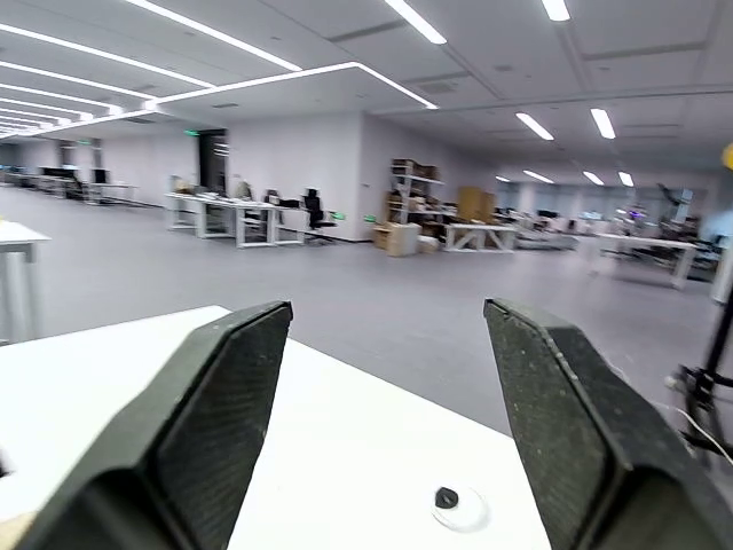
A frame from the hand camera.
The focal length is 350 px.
The camera is separated from the surface at (388, 480) by 36 cm.
Relative to the camera, the surface at (400, 439) sits at a depth of 42 cm.
The surface at (464, 500) is at a depth of 34 cm.
Going straight from the surface at (464, 500) to the surface at (384, 446) covers 10 cm.
The estimated depth of the surface at (176, 320) from the camera is 74 cm.
The surface at (283, 329) has a depth from the camera of 10 cm.
